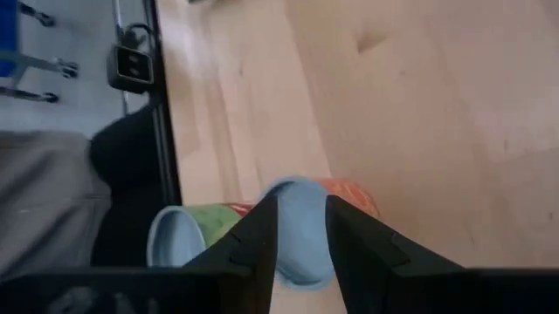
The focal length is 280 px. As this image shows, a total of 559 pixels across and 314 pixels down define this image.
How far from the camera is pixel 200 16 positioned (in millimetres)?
322

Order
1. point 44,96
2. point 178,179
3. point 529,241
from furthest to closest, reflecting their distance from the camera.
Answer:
point 44,96
point 178,179
point 529,241

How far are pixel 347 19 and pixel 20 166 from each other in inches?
26.02

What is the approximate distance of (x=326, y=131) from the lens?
21.7 centimetres

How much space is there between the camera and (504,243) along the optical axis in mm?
149

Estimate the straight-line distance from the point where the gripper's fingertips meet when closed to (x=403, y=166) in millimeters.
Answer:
101

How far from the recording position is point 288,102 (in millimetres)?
240

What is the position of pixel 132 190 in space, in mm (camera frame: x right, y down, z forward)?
(-329, 74, 632)

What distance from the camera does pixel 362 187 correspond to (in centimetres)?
19.7

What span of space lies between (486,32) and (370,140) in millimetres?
89

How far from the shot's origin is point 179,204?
324 millimetres

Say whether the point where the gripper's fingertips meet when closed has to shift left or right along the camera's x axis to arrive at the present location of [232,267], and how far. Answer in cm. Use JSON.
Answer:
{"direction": "left", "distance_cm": 1.9}

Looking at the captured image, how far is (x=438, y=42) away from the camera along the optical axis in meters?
0.17

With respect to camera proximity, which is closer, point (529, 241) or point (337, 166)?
point (529, 241)

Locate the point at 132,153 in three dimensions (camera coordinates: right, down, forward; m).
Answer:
(-0.311, -0.007, 0.599)

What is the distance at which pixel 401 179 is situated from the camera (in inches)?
7.16

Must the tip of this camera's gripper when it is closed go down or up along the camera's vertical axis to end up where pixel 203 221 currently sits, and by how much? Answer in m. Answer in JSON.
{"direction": "down", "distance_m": 0.022}

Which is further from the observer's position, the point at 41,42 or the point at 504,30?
the point at 41,42

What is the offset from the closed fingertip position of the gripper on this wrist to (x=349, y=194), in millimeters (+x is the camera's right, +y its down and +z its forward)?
(32, 4, 63)

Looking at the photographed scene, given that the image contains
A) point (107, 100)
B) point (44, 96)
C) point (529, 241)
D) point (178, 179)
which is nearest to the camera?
point (529, 241)

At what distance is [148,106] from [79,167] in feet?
1.27

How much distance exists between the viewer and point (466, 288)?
0.127 ft

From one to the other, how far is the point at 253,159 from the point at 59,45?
133.12 inches

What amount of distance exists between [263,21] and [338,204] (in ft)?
0.74

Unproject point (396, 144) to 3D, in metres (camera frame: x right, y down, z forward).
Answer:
(0.077, -0.008, 0.185)

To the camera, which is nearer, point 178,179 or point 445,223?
point 445,223
